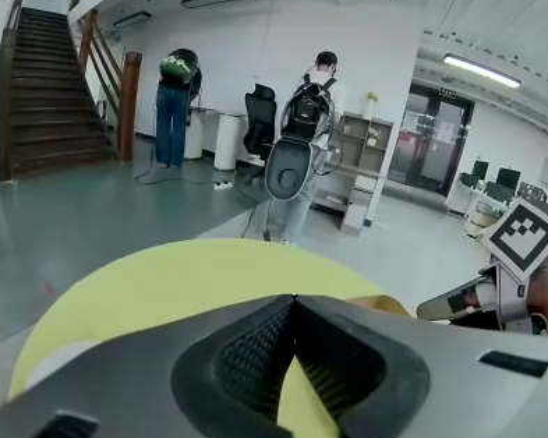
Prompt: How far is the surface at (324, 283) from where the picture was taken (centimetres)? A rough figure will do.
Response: Approximately 41 centimetres.

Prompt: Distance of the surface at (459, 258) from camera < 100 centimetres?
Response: no

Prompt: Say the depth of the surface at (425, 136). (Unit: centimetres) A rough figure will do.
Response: The depth is 350 centimetres.

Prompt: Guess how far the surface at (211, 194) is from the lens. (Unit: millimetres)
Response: It's about 1830 millimetres away.

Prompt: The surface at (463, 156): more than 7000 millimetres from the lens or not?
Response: no

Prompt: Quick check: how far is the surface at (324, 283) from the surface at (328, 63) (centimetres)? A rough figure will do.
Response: approx 168 centimetres

